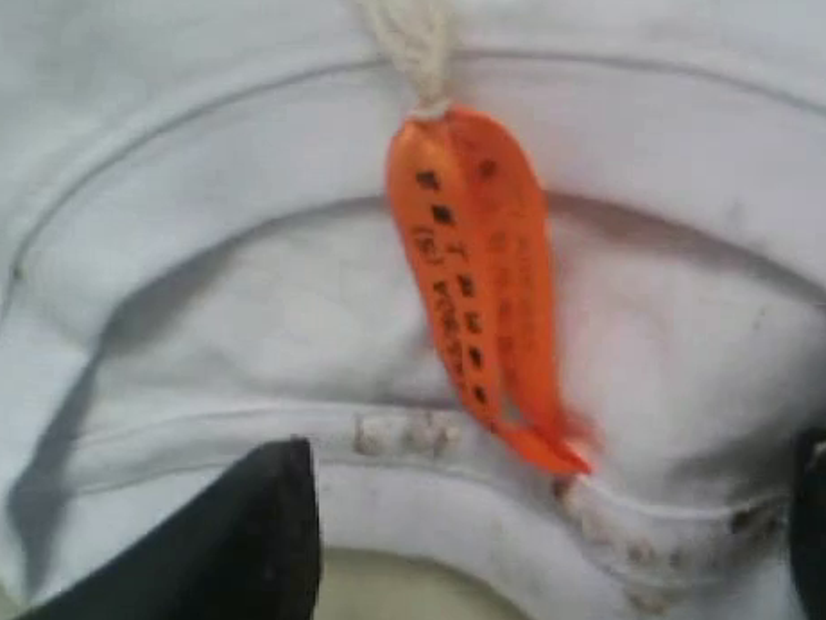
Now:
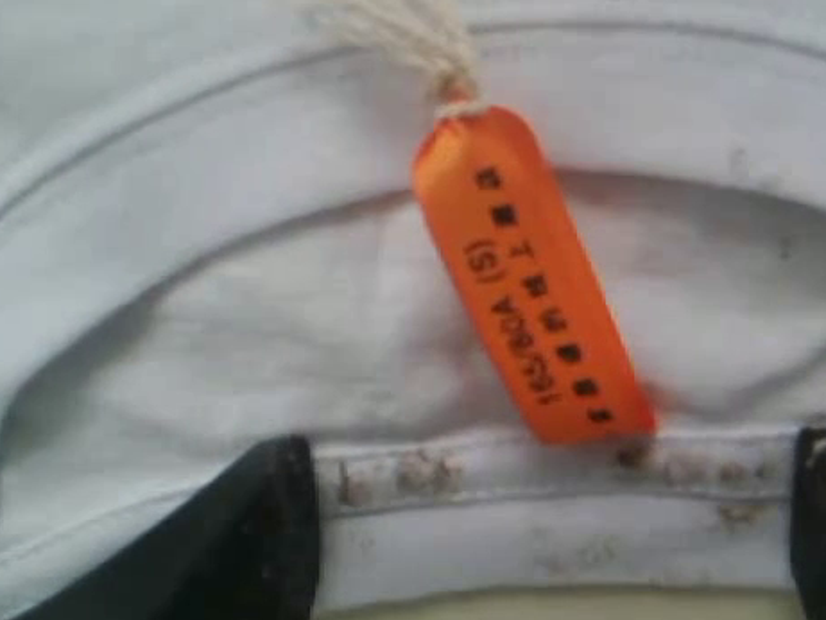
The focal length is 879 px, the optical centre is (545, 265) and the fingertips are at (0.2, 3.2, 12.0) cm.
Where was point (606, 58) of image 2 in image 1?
[620, 92]
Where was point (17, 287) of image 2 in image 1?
[127, 218]
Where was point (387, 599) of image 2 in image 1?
[391, 551]
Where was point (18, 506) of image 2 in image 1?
[108, 398]
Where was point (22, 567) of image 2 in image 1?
[104, 452]
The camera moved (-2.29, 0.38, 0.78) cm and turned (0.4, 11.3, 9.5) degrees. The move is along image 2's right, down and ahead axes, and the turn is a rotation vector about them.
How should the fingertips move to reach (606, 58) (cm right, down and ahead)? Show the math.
Match in image 1: (620, 92)
Lens distortion: small
Corrected for the turn = (620, 92) rotated by (-0.4, -11.3, -9.5) degrees = (418, 102)
Parallax in x = 418 − 606 = -188 px
Pixels from centre = 418 − 545 = -127 px
Depth = (focal length × move right − pixels from centre × move ahead) ÷ parallax = (879 × (-2.29) − (-127) × 0.78) ÷ (-188) = (-2012.91 − (-99.06)) ÷ (-188) = -1913.85 ÷ (-188) = 10.2 cm
Right of the camera = (x − centre x) × depth ÷ focal length = (606 − 545) × 10.2 ÷ 879 = 0.7 cm
Down from the camera = (y − centre y) × depth ÷ focal length = (58 − 265) × 10.2 ÷ 879 = -2.4 cm
From the fingertips = (right, down, depth) − fingertips = (0.7, -2.4, 10.2) − (0.2, 3.2, 12.0) = (0.5, -5.6, -1.8) cm
Between the fingers? no
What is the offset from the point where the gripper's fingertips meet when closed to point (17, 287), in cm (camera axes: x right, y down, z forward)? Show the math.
Match in image 1: (127, 218)
Lens distortion: small
Corrected for the turn = (127, 218) rotated by (-0.4, -11.3, -9.5) degrees = (-112, 313)
Parallax in x = -112 − 17 = -129 px
Pixels from centre = -112 − 545 = -657 px
Depth = (focal length × move right − pixels from centre × move ahead) ÷ parallax = (879 × (-2.29) − (-657) × 0.78) ÷ (-129) = (-2012.91 − (-512.46)) ÷ (-129) = -1500.45 ÷ (-129) = 11.6 cm
Right of the camera = (x − centre x) × depth ÷ focal length = (17 − 545) × 11.6 ÷ 879 = -7.0 cm
Down from the camera = (y − centre y) × depth ÷ focal length = (287 − 265) × 11.6 ÷ 879 = 0.3 cm
From the fingertips = (right, down, depth) − fingertips = (-7.0, 0.3, 11.6) − (0.2, 3.2, 12.0) = (-7.2, -2.9, -0.4) cm
Between the fingers? no
